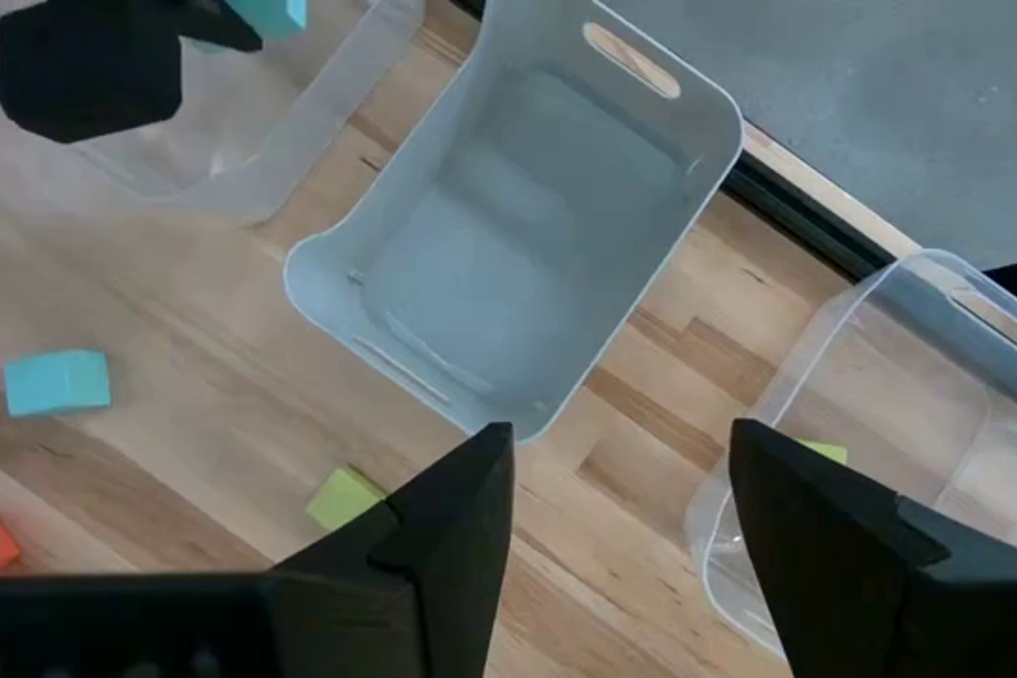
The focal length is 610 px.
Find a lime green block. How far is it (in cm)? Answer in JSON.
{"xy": [345, 498], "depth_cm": 33.4}
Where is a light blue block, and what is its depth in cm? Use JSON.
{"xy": [57, 383], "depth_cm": 31.5}
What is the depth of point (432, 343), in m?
0.356
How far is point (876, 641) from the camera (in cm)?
6.4
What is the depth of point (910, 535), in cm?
6.4
